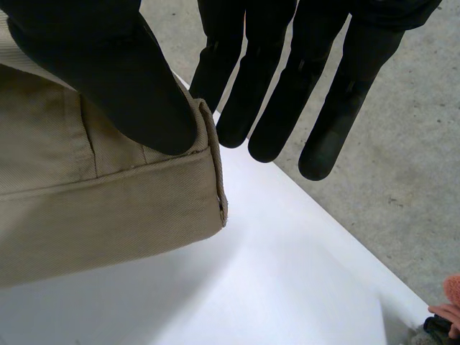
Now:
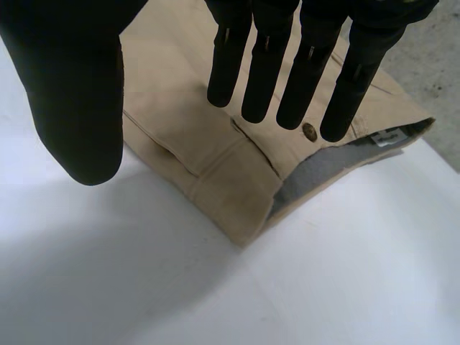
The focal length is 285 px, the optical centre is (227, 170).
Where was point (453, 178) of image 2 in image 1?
[327, 222]
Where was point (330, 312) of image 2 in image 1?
out of view
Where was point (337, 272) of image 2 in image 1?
out of view
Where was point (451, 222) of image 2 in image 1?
[332, 279]
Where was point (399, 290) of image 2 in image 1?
out of view
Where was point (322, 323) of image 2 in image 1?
out of view
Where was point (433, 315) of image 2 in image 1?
out of view
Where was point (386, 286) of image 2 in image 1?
out of view
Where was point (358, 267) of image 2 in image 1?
out of view
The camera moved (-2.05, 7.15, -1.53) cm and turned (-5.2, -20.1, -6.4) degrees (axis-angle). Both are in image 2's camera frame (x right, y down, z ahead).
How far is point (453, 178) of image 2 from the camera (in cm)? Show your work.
In image 1: (327, 222)
Lens distortion: small
Corrected for the turn = (327, 222) rotated by (5.2, 20.1, 6.4) degrees = (451, 223)
Disparity in y = 223 − 178 = 45 px
Pixels from centre = 223 − 170 = 53 px
Depth = (focal length × move down − pixels from centre × move ahead) / disparity = (285 × 7.15 − 53 × (-1.53)) / 45 = (2037.75 − (-81.09)) / 45 = 2118.84 / 45 = 47.1 cm
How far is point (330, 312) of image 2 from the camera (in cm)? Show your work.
In image 1: out of view, so can't triangulate
Estimated depth ≈ 16.1 cm
